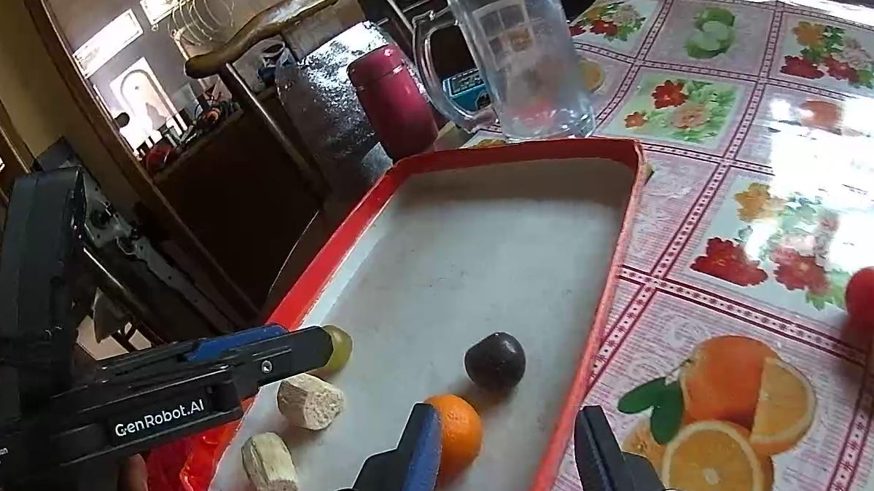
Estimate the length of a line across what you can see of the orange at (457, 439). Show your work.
Actual size ~ 3.1 cm
Endpoints: (450, 394), (462, 468)
Size in pixels = sqrt((462 - 450)**2 + (468 - 394)**2) = 75 px
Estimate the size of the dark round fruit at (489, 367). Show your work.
Actual size ~ 2.8 cm
Endpoints: (471, 380), (522, 347)
Size in pixels = sqrt((522 - 471)**2 + (380 - 347)**2) = 61 px
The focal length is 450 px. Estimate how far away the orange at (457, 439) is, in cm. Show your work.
Depth = focal length * actual size / size in pixels = 450 * 3.1 / 75 = 18.6 cm
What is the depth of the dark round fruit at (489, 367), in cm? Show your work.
Depth = focal length * actual size / size in pixels = 450 * 2.8 / 61 = 20.7 cm
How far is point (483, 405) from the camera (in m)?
0.21
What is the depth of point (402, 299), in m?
0.28
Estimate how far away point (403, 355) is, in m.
0.25
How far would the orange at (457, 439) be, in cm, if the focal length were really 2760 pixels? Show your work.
Depth = focal length * actual size / size in pixels = 2760 * 3.1 / 75 = 114.1 cm
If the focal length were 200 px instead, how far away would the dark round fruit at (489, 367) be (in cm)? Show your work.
Depth = focal length * actual size / size in pixels = 200 * 2.8 / 61 = 9.2 cm
